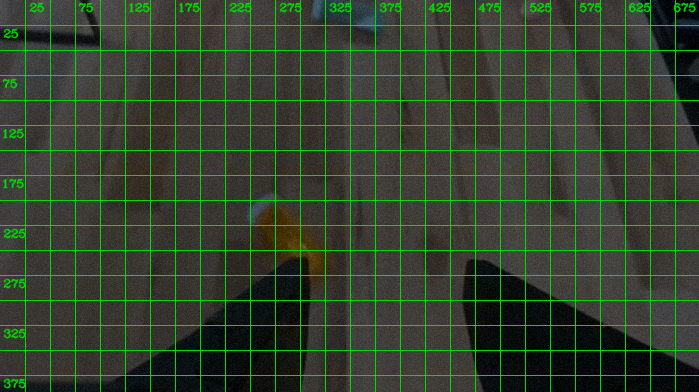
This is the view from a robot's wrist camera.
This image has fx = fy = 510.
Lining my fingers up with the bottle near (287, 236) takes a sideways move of 53 mm to the left.
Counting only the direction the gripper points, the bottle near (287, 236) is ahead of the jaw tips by 218 mm.
